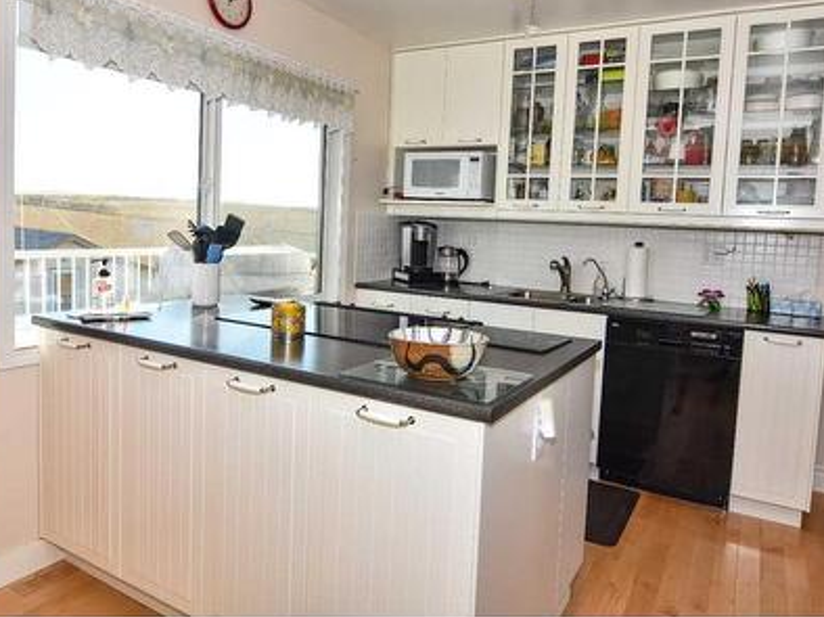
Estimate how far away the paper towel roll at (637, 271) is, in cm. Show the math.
Endpoints: (638, 241), (634, 300)
Real size: about 33.2 cm
Size in pixels = sqrt((638 - 634)^2 + (300 - 241)^2) = 59 px
Focal length: about 600 px
Depth = focal length * real size / size in pixels = 600 * 33.2 / 59 = 337.6 cm
